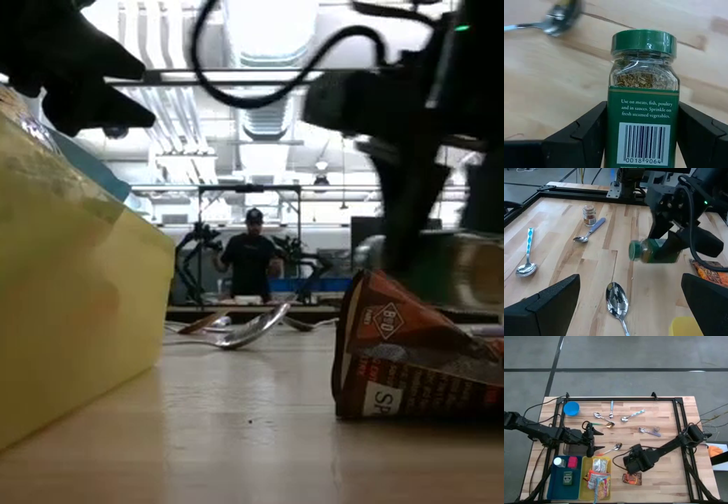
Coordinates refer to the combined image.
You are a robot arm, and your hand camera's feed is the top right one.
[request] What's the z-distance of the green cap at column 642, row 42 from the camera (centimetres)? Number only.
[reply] 8.3
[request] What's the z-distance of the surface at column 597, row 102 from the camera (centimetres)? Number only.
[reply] 16.5
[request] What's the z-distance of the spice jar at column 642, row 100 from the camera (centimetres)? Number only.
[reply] 8.2
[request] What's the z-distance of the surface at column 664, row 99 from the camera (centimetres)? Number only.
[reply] 8.1
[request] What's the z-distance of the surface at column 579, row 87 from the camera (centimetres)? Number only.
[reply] 17.0
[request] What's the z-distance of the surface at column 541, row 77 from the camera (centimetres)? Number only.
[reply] 17.8
